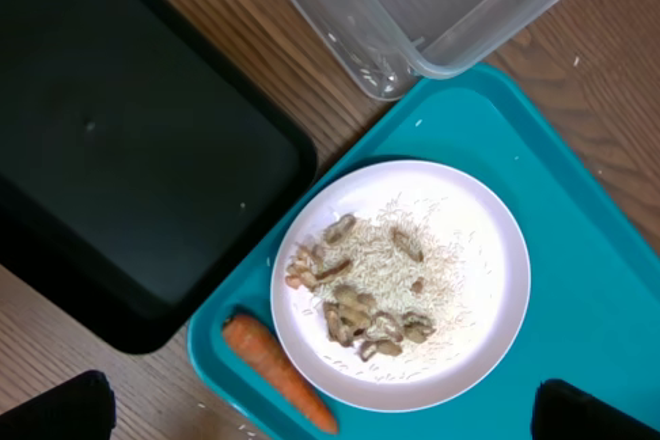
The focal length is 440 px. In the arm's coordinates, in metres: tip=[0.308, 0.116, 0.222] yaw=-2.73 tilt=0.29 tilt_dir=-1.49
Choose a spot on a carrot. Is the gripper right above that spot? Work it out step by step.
Carrot: at (249, 338)
Where the gripper would land: (292, 231)
Offset right in the picture ≈ -0.030 m
Offset up in the picture ≈ -0.074 m
Picture right, in the arm's axes = (cos(yaw), sin(yaw)) = (cos(-2.73), sin(-2.73)) = (-0.916, -0.400)
Picture up, in the arm's axes = (-sin(yaw), cos(yaw)) = (0.400, -0.916)
Move = offset right * picture right + offset up * picture up = -0.030 * (-0.916, -0.400) + (-0.074) * (0.400, -0.916) = (-0.002, 0.080) m
Target = tip + move = (0.308, 0.116) + (-0.002, 0.080) = (0.306, 0.196) m
Length of the move = sqrt((-0.002)^2 + 0.080^2) = 0.080 m
Lined up (within 0.02 m)? 0.080 >= 0.02, so no
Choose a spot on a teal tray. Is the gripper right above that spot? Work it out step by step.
Teal tray: at (619, 336)
Where the gripper would land: (292, 231)
Offset right in the picture ≈ 0.266 m
Offset up in the picture ≈ -0.089 m
Picture right, in the arm's axes = (cos(yaw), sin(yaw)) = (cos(-2.73), sin(-2.73)) = (-0.916, -0.400)
Picture up, in the arm's axes = (-sin(yaw), cos(yaw)) = (0.400, -0.916)
Move = offset right * picture right + offset up * picture up = 0.266 * (-0.916, -0.400) + (-0.089) * (0.400, -0.916) = (-0.279, -0.025) m
Target = tip + move = (0.308, 0.116) + (-0.279, -0.025) = (0.029, 0.091) m
Length of the move = sqrt((-0.279)^2 + (-0.025)^2) = 0.280 m
Lined up (within 0.02 m)? 0.280 >= 0.02, so no
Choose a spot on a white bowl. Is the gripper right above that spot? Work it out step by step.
White bowl: at (382, 386)
Where the gripper would land: (292, 231)
Offset right in the picture ≈ 0.070 m
Offset up in the picture ≈ -0.123 m
Picture right, in the arm's axes = (cos(yaw), sin(yaw)) = (cos(-2.73), sin(-2.73)) = (-0.916, -0.400)
Picture up, in the arm's axes = (-sin(yaw), cos(yaw)) = (0.400, -0.916)
Move = offset right * picture right + offset up * picture up = 0.070 * (-0.916, -0.400) + (-0.123) * (0.400, -0.916) = (-0.113, 0.085) m
Target = tip + move = (0.308, 0.116) + (-0.113, 0.085) = (0.195, 0.201) m
Length of the move = sqrt((-0.113)^2 + 0.085^2) = 0.141 m
Lined up (within 0.02 m)? 0.141 >= 0.02, so no
